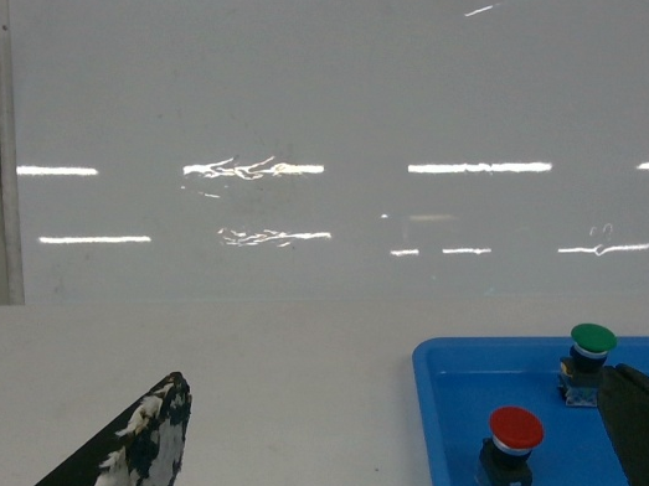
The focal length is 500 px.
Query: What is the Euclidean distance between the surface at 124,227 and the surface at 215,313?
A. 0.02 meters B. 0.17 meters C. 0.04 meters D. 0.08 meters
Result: B.
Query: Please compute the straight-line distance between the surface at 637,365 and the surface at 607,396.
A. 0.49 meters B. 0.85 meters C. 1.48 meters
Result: A.
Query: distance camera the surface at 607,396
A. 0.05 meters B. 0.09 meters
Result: B.
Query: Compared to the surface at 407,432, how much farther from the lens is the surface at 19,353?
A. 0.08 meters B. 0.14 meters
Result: B.
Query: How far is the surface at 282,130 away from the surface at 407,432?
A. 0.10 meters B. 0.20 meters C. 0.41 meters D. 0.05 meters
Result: C.
